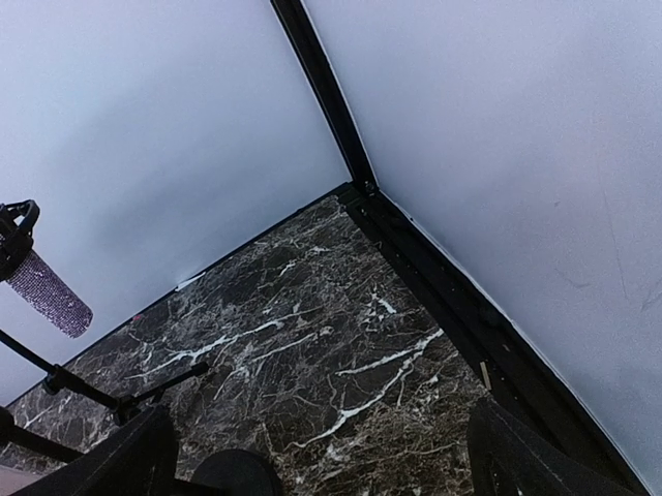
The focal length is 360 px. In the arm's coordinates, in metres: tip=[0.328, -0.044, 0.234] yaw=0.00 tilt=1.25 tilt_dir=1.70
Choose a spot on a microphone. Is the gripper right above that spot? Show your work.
Microphone: at (26, 273)
Going straight down, the gripper lands at: (421, 486)
Gap right in the image ~ -0.254 m
Gap up in the image ~ 0.114 m
Image right, in the arm's axes = (cos(yaw), sin(yaw)) = (cos(0.00), sin(0.00)) = (1.000, 0.000)
Image up, in the arm's axes = (-sin(yaw), cos(yaw)) = (0.000, 1.000)
Move = gap right * image right + gap up * image up = -0.254 * (1.000, 0.000) + 0.114 * (0.000, 1.000) = (-0.254, 0.114) m
New position = tip + move = (0.328, -0.044) + (-0.254, 0.114) = (0.074, 0.070) m
Distance to move = sqrt((-0.254)**2 + 0.114**2) = 0.278 m
Lined up (within 0.02 m)? 0.278 >= 0.02, so no
